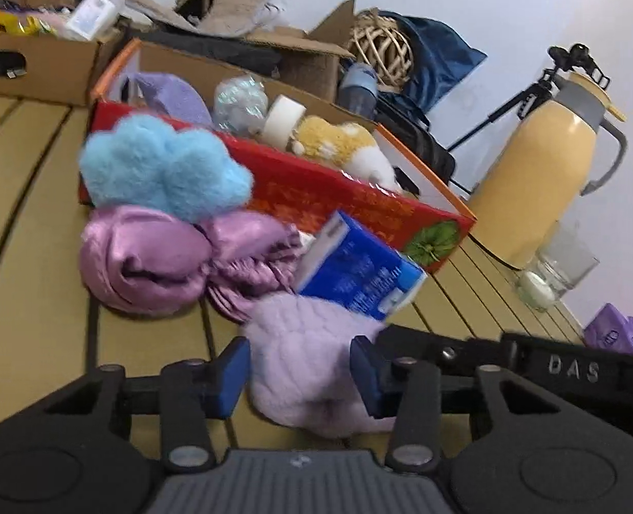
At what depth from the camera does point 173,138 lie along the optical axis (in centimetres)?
16.6

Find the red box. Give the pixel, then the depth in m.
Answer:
(355,202), 0.273 m

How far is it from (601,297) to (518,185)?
1.746 m

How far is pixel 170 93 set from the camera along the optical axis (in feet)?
0.963

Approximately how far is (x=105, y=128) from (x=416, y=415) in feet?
0.672

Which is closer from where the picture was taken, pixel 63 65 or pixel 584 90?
pixel 63 65

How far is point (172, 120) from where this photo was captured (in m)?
0.196

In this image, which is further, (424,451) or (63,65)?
(63,65)

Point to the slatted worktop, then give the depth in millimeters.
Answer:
(23, 227), 171 millimeters

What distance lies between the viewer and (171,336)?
173 mm

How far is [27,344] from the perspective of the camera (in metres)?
0.128

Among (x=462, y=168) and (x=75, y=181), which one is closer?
(x=75, y=181)

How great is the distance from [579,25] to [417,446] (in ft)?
5.821

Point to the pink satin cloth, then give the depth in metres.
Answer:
(161, 258), 0.153 metres

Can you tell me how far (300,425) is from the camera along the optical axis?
6.00 inches

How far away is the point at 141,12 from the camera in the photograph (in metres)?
0.401

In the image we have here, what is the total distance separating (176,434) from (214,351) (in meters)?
0.118

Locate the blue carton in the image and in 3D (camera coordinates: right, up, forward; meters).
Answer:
(355, 273), at (0.023, -0.010, 0.220)

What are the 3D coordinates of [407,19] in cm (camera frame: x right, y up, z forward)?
(23.5, 59.5, 80.9)

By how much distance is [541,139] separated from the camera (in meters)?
0.454

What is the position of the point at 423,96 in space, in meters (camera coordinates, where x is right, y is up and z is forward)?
(0.272, 0.401, 0.873)
